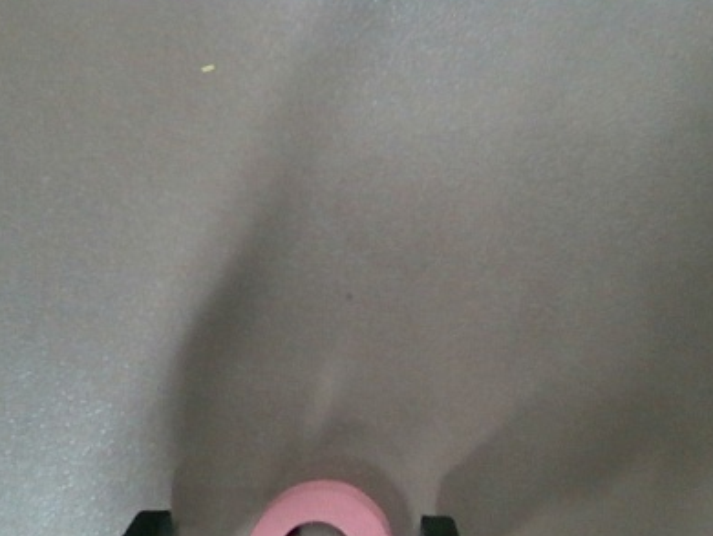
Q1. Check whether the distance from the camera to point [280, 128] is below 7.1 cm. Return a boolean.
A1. False

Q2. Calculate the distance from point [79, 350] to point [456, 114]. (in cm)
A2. 9.7 cm

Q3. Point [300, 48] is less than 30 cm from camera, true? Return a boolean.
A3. True

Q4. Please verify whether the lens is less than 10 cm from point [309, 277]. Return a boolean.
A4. False

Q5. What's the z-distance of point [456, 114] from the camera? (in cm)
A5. 15.2 cm

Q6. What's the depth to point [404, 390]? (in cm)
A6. 15.5 cm

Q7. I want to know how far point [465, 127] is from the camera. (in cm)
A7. 15.2 cm

